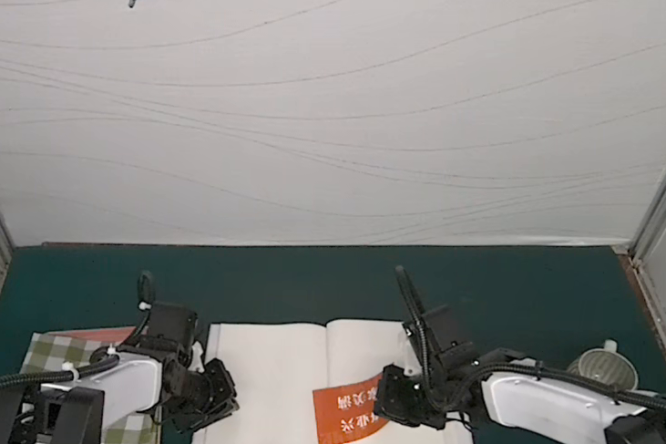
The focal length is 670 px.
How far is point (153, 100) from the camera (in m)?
1.041
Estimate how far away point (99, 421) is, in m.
0.562
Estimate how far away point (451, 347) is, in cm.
77.7
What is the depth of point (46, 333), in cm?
108.9
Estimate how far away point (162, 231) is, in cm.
123.2
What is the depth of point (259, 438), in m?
0.990
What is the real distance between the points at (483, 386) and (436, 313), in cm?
11.9
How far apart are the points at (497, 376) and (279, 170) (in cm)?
60.0
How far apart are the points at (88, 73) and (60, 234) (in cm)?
34.0
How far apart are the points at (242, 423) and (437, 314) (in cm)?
36.9
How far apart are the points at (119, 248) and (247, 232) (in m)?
0.249
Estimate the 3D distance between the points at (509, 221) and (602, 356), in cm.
32.9
